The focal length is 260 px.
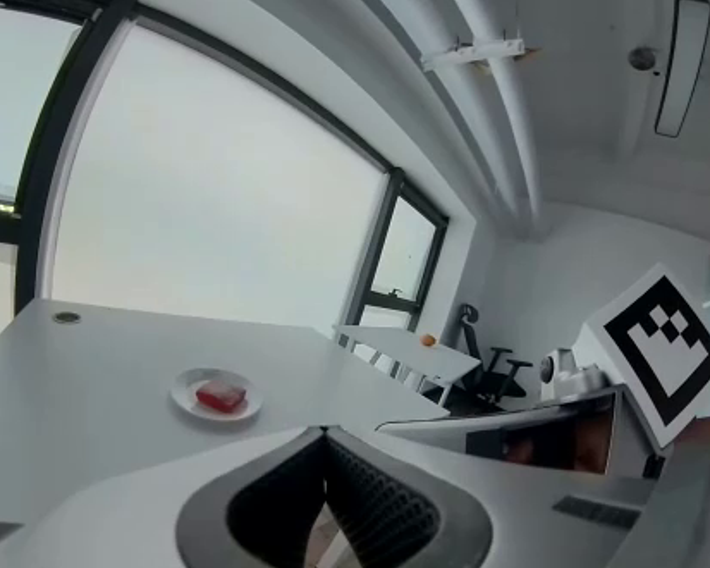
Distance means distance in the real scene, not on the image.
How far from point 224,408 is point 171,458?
0.396 ft

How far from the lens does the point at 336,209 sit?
1.46 metres

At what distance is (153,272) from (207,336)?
1.726 feet

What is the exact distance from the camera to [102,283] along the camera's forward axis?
2.333 ft

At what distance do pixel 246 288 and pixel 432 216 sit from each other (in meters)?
1.62

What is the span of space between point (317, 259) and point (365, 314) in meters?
0.61

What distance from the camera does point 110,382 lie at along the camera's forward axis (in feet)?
0.92

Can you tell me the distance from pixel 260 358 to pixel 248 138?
0.95 m

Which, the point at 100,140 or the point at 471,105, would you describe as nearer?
the point at 100,140

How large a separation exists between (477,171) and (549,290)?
1.64m

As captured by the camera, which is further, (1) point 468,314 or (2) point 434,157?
(1) point 468,314

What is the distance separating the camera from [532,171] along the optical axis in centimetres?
149.0

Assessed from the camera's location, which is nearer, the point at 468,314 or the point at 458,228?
the point at 458,228

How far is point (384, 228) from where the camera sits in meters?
1.68

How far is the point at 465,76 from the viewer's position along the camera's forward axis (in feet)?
3.18

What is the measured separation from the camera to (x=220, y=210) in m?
1.00

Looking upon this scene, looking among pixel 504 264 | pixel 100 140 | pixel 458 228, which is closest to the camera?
pixel 100 140

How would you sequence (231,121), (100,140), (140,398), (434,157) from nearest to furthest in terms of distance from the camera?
(140,398)
(100,140)
(231,121)
(434,157)

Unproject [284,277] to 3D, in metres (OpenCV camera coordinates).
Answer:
(-0.365, -0.033, 1.316)

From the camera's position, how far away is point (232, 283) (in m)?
1.12

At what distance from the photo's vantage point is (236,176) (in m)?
1.01

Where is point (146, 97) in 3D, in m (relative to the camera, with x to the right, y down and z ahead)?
(-0.739, -0.710, 0.664)

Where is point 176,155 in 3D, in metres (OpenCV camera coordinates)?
(-0.673, -0.508, 0.810)
